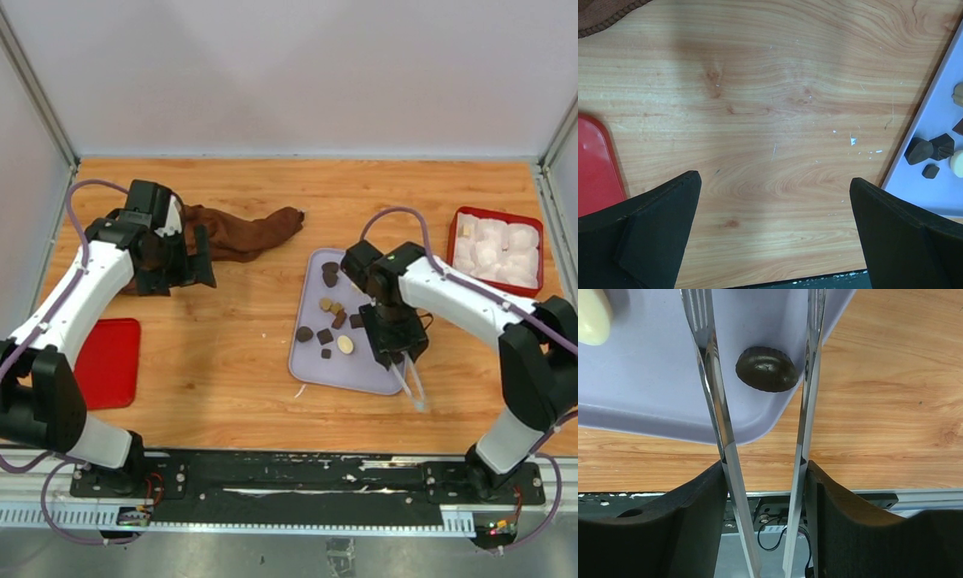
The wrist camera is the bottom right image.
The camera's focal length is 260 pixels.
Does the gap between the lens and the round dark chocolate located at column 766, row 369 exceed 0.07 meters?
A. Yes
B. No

A.

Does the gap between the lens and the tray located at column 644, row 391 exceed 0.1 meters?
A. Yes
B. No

A.

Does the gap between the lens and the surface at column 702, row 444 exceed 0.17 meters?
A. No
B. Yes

B.

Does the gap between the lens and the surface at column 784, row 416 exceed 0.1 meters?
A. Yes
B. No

A.

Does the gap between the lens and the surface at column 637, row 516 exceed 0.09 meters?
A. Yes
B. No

B.

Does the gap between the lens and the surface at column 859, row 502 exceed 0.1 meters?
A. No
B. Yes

A.

